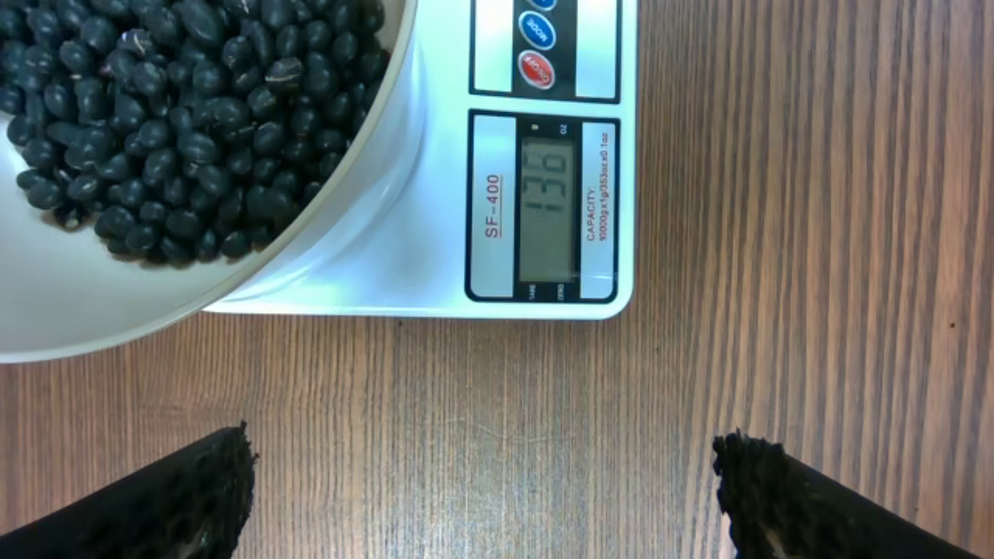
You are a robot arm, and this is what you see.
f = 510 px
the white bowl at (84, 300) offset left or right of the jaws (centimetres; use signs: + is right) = -10.8
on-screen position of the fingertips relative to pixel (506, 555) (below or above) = above
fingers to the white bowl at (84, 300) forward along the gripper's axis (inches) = 1.8
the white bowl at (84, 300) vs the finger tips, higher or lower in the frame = higher
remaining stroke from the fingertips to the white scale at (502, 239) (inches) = 3.8
